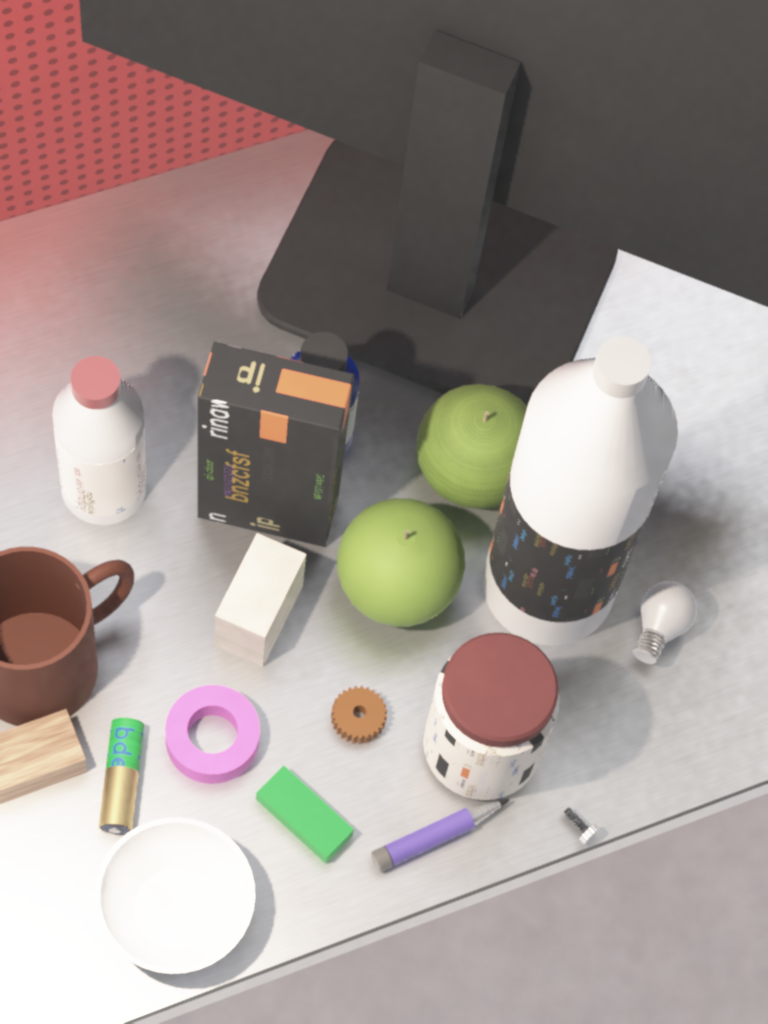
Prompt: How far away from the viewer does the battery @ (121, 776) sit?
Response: 5.0 ft

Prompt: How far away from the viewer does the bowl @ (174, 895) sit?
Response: 4.9 ft

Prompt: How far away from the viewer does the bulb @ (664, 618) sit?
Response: 5.2 ft

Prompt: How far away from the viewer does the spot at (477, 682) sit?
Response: 4.8 ft

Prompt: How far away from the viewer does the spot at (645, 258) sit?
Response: 5.2 ft

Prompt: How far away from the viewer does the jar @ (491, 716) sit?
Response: 4.8 ft

